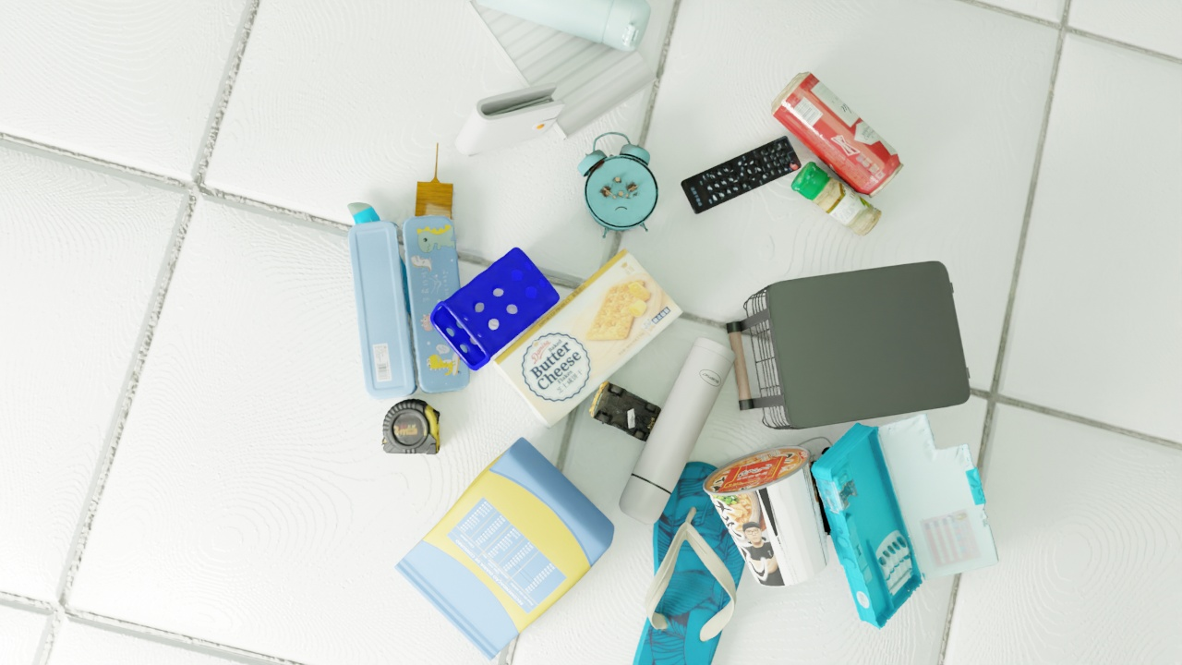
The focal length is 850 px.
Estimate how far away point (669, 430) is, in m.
0.959
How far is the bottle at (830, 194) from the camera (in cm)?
104.1
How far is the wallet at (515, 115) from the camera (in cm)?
99.8
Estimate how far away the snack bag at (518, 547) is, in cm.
94.6
